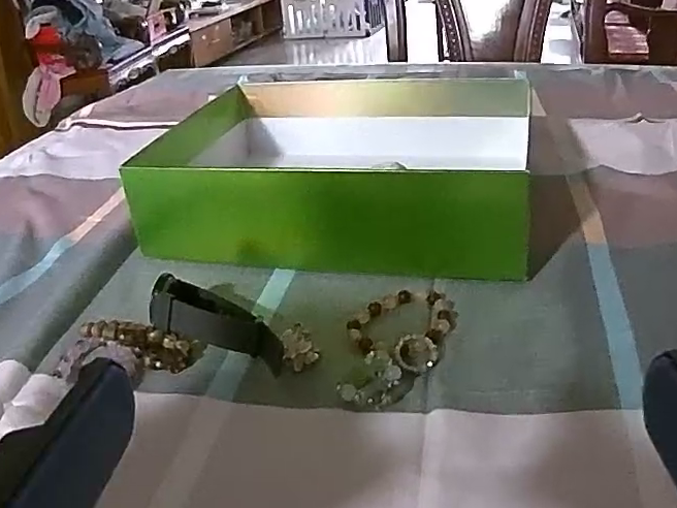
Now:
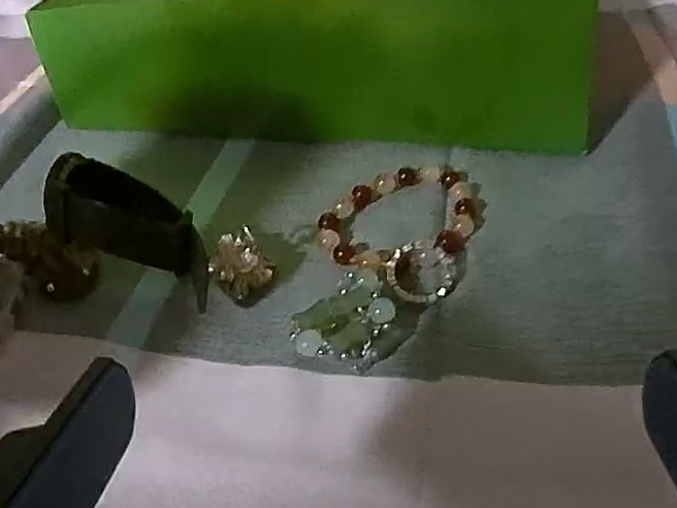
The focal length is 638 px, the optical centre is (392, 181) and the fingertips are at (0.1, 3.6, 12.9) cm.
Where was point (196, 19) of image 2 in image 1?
[246, 183]
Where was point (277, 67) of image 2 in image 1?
[308, 219]
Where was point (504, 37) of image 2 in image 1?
[470, 204]
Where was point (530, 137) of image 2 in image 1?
[488, 271]
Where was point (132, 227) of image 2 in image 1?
[225, 326]
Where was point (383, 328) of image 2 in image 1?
[394, 384]
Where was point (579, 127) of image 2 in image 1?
[521, 263]
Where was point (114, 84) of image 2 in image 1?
[181, 225]
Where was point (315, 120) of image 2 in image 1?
[337, 256]
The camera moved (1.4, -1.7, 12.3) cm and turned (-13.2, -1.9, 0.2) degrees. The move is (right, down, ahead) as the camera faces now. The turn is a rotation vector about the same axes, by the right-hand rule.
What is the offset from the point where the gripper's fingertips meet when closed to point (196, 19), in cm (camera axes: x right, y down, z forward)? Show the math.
In image 1: (246, 183)
Lens distortion: too large to triangulate
Depth by eye ≈ 25.8 cm
Right of the camera ≈ -8.4 cm
Down from the camera ≈ -7.0 cm
From the fingertips = (right, down, depth) − fingertips = (-8.4, -7.0, 25.8) − (0.1, 3.6, 12.9) = (-8.5, -10.6, 12.9) cm
Would closing now pinch that exact spot? no
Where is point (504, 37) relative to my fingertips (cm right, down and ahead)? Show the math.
In image 1: (470, 204)
Lens distortion: too large to triangulate
Depth by eye ≈ 23.4 cm
Right of the camera ≈ 4.2 cm
Down from the camera ≈ -5.4 cm
From the fingertips = (right, down, depth) − fingertips = (4.2, -5.4, 23.4) − (0.1, 3.6, 12.9) = (4.1, -9.0, 10.5) cm
Would closing now pinch that exact spot? no
